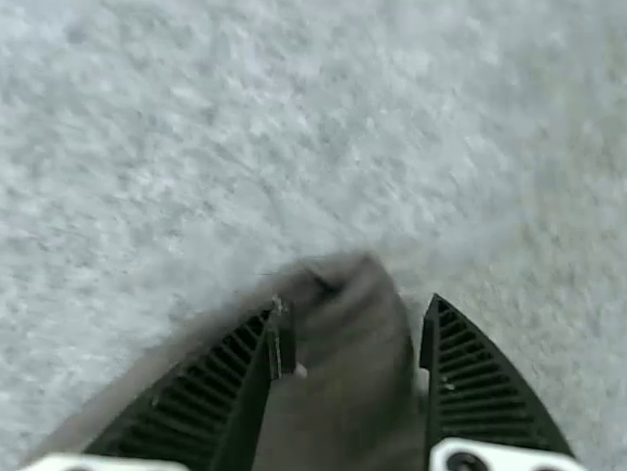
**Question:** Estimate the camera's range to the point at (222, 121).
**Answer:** I'd estimate 12.4 cm.

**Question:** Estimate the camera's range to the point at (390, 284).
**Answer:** I'd estimate 14.3 cm.

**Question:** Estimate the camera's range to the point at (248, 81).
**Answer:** I'd estimate 12.2 cm.

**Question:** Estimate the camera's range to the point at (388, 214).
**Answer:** I'd estimate 13.9 cm.

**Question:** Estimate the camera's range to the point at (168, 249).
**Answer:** I'd estimate 13.3 cm.

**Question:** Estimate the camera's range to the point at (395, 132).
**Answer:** I'd estimate 13.1 cm.

